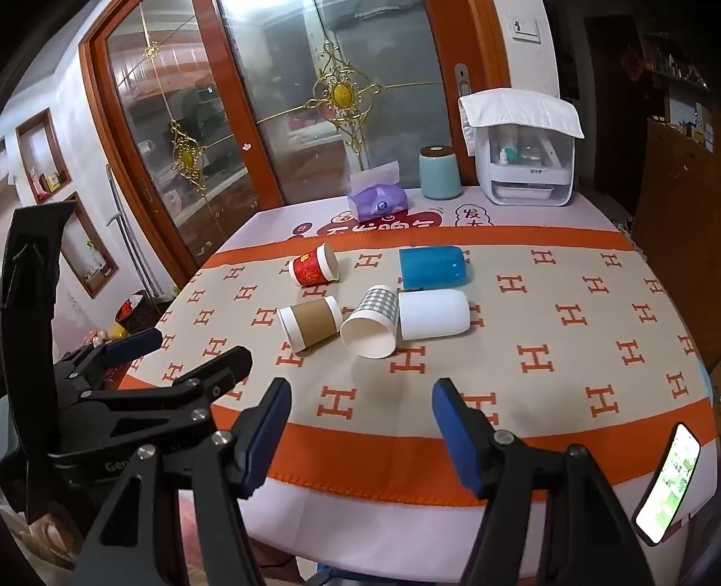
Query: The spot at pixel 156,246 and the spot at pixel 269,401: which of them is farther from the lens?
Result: the spot at pixel 156,246
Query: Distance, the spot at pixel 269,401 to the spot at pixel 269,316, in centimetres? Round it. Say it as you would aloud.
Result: forty-one centimetres
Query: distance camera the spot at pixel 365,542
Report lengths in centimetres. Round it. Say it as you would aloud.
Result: twenty centimetres
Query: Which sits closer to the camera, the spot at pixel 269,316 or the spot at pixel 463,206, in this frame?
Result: the spot at pixel 269,316
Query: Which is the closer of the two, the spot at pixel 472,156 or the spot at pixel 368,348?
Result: the spot at pixel 368,348
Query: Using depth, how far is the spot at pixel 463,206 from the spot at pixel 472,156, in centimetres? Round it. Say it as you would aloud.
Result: nineteen centimetres
